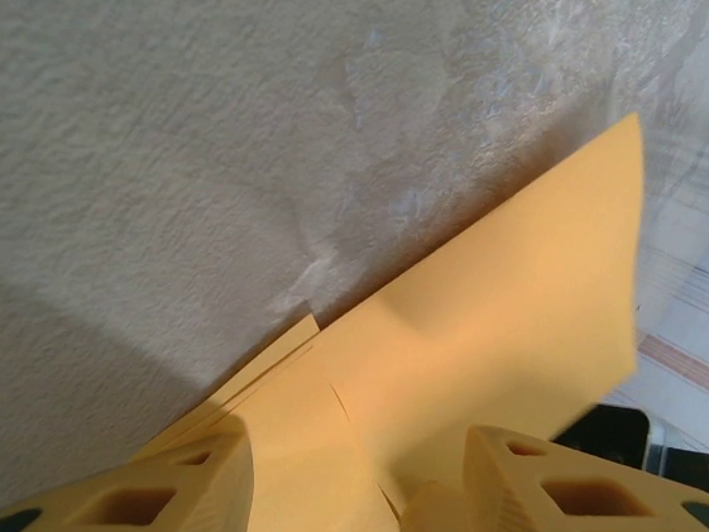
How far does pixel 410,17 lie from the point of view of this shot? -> 7.2 cm
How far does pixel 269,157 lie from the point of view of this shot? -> 6.6 cm
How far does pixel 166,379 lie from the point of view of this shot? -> 7.3 cm
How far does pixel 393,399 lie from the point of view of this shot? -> 11.9 cm
